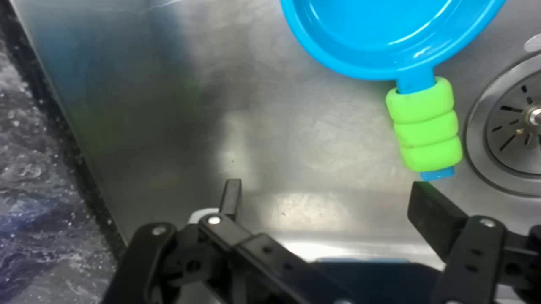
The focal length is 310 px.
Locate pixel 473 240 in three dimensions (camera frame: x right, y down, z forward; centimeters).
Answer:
(6.4, 2.7, 9.8)

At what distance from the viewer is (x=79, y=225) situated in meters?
0.160

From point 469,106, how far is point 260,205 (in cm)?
19.3

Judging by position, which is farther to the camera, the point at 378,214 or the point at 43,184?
the point at 378,214

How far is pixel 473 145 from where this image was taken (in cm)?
23.8

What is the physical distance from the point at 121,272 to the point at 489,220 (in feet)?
0.419

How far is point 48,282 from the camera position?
19.1 centimetres

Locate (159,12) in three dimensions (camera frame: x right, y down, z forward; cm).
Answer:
(-7.5, -9.6, 21.1)

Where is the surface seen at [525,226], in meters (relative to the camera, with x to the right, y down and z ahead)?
(0.207, 0.059, 0.253)

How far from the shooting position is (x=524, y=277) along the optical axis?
0.113 m

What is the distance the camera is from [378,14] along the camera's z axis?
0.658ft

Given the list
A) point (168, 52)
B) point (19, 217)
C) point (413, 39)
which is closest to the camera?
point (19, 217)

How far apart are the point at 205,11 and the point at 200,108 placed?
0.238 feet

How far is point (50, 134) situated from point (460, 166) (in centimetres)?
27.2

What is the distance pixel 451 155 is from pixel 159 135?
0.197 m

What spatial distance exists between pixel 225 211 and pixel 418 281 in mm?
72

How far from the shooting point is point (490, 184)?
249 mm

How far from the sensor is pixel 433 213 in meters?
0.138

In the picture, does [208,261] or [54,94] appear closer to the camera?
[208,261]

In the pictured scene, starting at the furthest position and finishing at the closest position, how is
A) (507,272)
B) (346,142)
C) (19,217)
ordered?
1. (346,142)
2. (19,217)
3. (507,272)

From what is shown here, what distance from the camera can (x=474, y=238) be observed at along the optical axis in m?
0.099

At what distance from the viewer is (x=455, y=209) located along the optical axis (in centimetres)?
12.8

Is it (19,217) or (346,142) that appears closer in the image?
(19,217)
